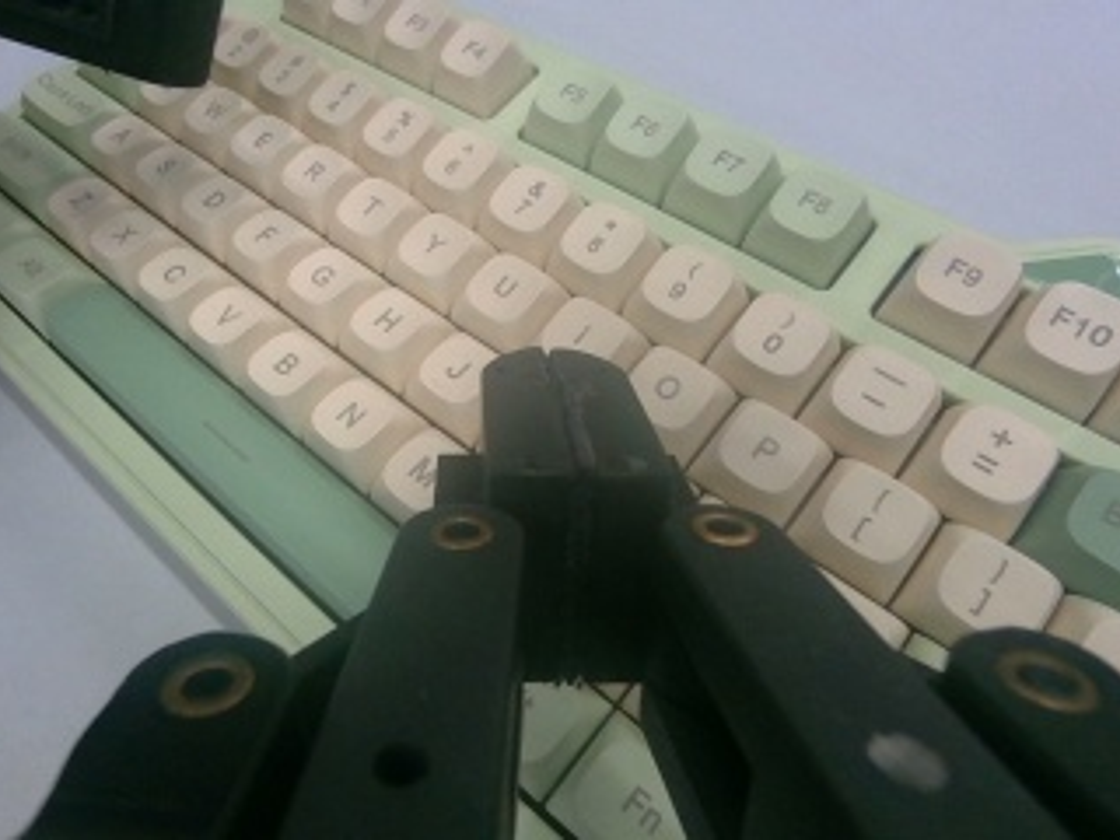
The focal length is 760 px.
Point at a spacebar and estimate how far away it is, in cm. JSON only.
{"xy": [316, 526], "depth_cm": 13.1}
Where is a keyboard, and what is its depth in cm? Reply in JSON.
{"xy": [243, 260], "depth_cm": 16.1}
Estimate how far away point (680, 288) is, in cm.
13.8
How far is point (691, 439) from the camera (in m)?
0.128
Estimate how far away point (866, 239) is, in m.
0.146
